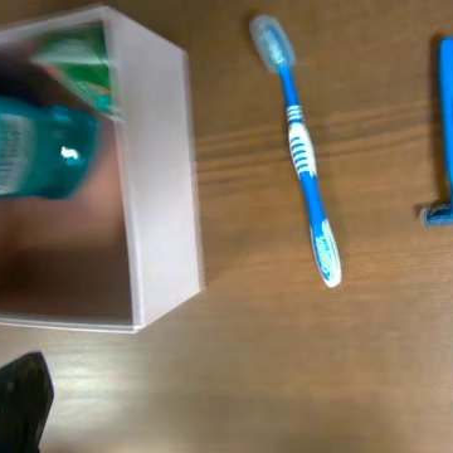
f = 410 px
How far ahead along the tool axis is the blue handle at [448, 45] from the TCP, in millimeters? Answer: 198 millimeters
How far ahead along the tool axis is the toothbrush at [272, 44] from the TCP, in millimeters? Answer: 224 millimeters
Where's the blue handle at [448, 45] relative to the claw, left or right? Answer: right
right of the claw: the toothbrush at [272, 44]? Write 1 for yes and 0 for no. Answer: 1
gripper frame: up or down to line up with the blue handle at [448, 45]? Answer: up
